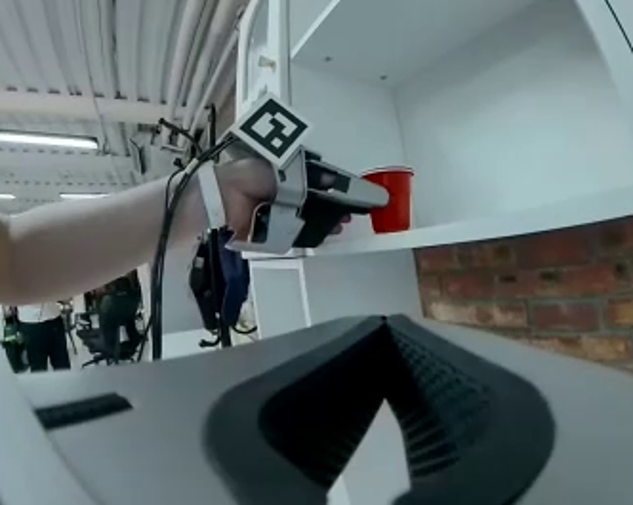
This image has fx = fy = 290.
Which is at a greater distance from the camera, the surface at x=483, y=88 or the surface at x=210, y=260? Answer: That would be the surface at x=210, y=260.
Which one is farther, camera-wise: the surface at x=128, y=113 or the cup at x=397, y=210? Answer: I'd go with the surface at x=128, y=113.
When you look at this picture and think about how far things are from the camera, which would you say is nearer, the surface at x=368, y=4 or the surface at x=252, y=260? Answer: The surface at x=368, y=4 is closest.
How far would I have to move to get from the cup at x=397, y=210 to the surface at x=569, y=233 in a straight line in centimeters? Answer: Close to 29.3 cm.
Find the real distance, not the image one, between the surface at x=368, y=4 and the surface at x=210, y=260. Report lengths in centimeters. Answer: Roughly 78.6 cm.
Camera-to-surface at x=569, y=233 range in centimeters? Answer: Close to 34.5 cm.
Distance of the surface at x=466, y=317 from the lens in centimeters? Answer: Maybe 55.0 cm.
